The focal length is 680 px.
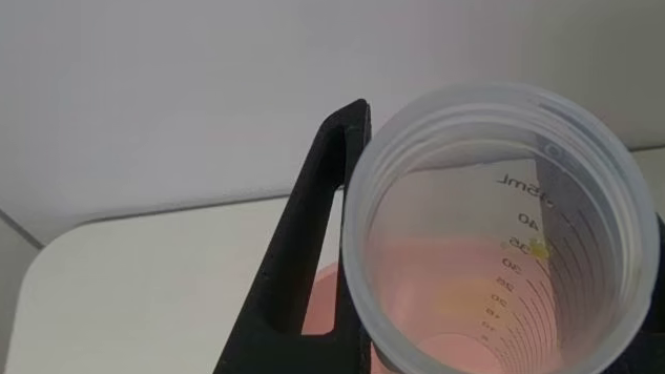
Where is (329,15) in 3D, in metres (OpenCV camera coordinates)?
(-0.001, -0.055, 0.214)

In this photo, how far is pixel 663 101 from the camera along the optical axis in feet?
0.876

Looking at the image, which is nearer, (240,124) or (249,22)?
(249,22)

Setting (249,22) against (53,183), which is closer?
(249,22)

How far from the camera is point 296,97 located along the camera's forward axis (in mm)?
252

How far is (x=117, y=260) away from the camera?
1.038ft

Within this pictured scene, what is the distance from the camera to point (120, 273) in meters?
0.313

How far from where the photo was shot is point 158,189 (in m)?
0.304

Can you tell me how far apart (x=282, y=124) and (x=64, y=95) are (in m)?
0.077

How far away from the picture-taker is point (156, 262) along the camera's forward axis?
1.027ft

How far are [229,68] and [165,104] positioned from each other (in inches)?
1.24

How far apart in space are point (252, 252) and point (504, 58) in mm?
142

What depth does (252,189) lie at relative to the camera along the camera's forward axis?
0.311 m

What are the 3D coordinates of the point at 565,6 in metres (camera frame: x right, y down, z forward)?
(0.078, -0.060, 0.216)

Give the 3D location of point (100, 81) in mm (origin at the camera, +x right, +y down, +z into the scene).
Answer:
(-78, -36, 236)

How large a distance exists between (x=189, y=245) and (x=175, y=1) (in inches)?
5.39

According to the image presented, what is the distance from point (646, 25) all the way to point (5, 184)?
0.256 metres

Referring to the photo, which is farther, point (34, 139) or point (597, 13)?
point (34, 139)

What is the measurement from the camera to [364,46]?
0.749 feet

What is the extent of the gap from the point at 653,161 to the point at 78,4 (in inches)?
9.69

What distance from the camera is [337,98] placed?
253 mm
